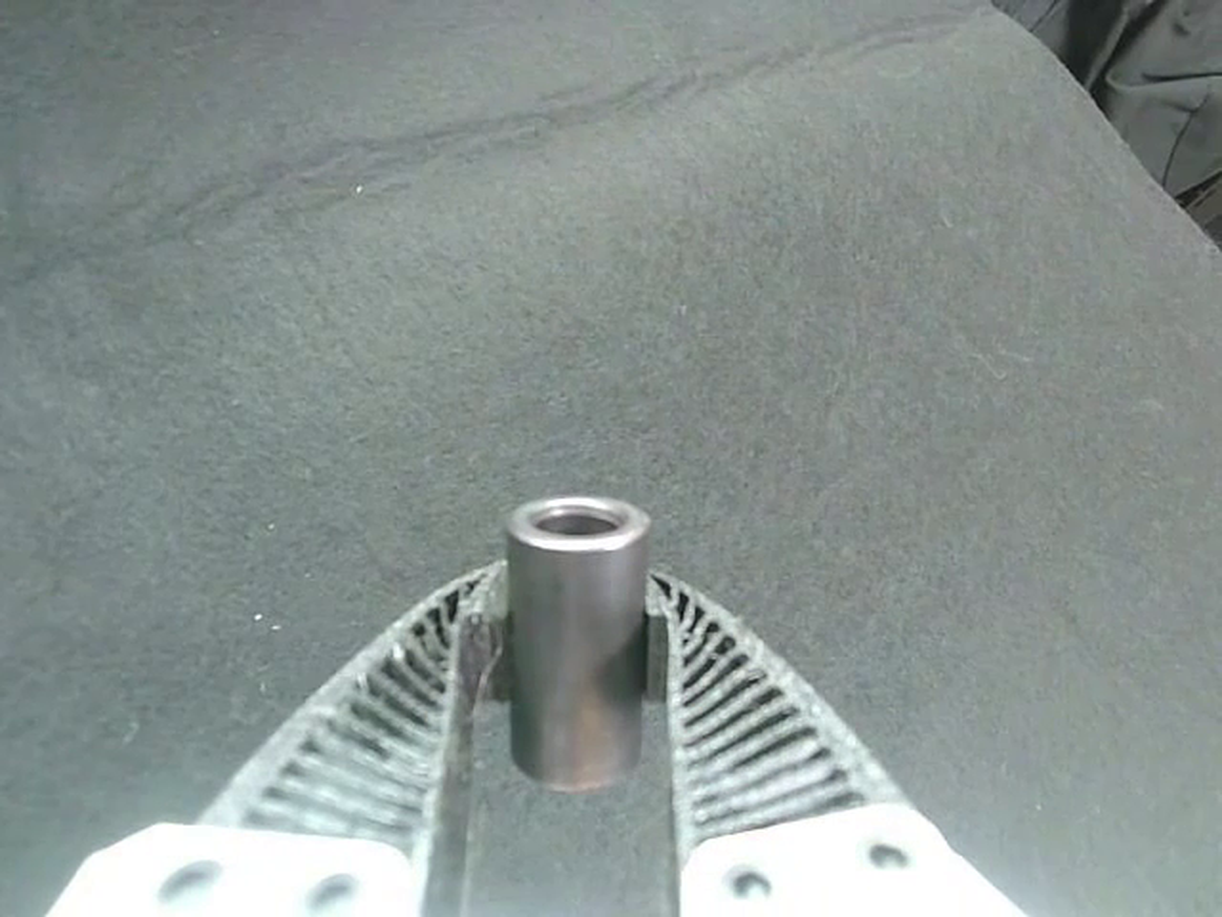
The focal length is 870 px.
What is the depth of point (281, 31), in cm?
24.8
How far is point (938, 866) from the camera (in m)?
0.08
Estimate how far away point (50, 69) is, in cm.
21.8
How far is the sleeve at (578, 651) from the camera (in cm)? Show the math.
Physical span ~ 4.1 cm
Edges: (573, 792), (584, 498)
Apparent span = sqrt((584 - 573)**2 + (792 - 498)**2) = 294 px
Distance from the camera = focal length * physical span / apparent span = 870 * 4.1 / 294 = 12.1 cm
